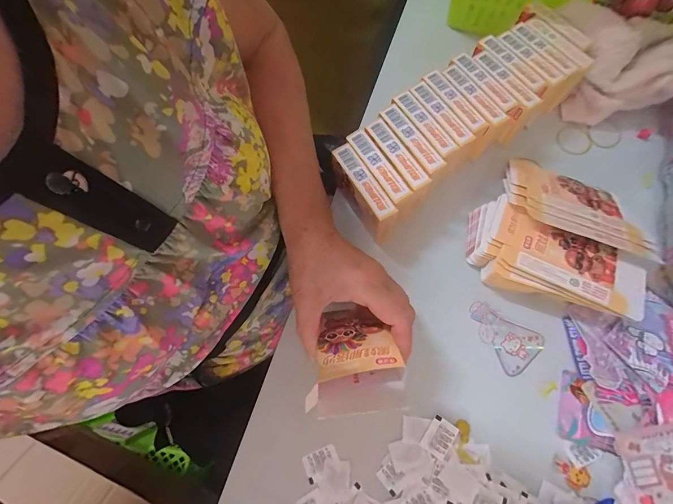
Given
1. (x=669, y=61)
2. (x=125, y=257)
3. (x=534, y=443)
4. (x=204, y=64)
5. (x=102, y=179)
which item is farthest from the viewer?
(x=669, y=61)

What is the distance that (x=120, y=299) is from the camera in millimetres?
191

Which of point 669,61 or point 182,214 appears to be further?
point 669,61

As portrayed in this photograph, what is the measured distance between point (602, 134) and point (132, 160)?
0.500m

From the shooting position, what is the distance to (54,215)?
146 millimetres

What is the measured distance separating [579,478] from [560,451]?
0.024 m

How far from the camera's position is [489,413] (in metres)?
0.305

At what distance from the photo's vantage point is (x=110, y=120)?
0.496 feet

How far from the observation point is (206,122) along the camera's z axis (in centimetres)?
20.1

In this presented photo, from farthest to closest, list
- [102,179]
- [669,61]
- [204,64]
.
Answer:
[669,61], [204,64], [102,179]

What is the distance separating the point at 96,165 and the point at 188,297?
0.369 ft

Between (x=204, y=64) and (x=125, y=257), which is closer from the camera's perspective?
(x=125, y=257)

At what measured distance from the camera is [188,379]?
0.321m

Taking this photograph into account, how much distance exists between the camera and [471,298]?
13.43 inches

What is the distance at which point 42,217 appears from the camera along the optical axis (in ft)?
0.468

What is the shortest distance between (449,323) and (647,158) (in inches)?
12.50

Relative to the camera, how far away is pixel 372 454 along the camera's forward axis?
29.6 cm

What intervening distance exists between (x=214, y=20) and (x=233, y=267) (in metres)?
0.173

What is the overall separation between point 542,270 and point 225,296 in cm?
29.1

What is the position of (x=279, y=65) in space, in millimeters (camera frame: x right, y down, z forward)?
(-53, -174, 298)

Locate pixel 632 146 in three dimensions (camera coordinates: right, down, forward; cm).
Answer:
(36.2, -13.0, 39.2)

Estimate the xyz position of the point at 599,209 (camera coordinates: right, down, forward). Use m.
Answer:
(0.280, -0.045, 0.341)

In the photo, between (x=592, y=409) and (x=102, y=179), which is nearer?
(x=102, y=179)
